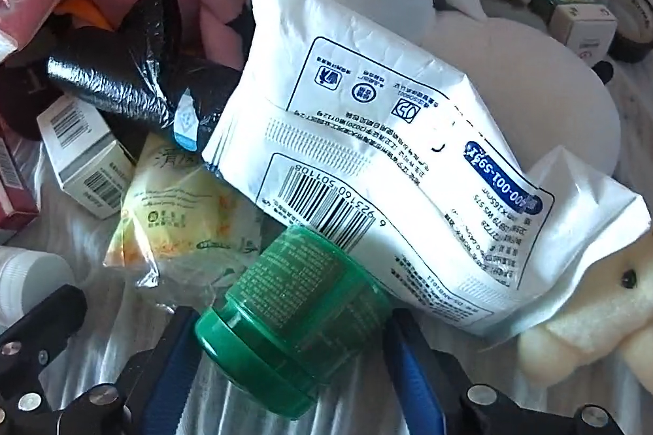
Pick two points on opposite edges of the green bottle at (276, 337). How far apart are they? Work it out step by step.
Real span ≈ 4.3 cm
Opposite edges: (235, 385), (348, 256)
Span in pixels = √((348 − 235)² + (385 − 256)²) = 171 px
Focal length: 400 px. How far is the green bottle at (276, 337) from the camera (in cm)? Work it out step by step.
Depth = focal length × real span ÷ span in pixels = 400 × 4.3 ÷ 171 = 10.1 cm
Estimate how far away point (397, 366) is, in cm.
9.9
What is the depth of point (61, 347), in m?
0.123
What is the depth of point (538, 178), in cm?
7.7
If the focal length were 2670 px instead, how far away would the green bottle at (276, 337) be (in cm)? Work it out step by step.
Depth = focal length × real span ÷ span in pixels = 2670 × 4.3 ÷ 171 = 67.1 cm
